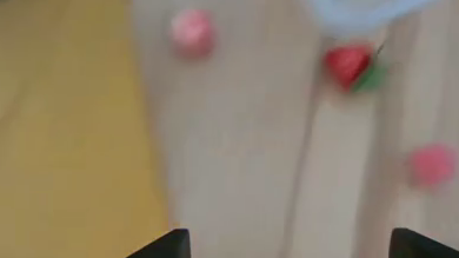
Sliding the yellow cloth at (18,157) over to the red strawberry at (347,60) would move it in the image in this vertical direction: up.
To reach the horizontal middle of the picture, the red strawberry at (347,60) must slide left.
With respect to the red strawberry at (347,60), the pink round toy fruit at (193,33) is positioned to the left in the frame.
In image terms, the vertical direction the pink round toy fruit at (193,33) must move to reach the yellow cloth at (18,157) is down.
For the pink round toy fruit at (193,33) to get to the yellow cloth at (18,157), it must be dragged across the image to the left.
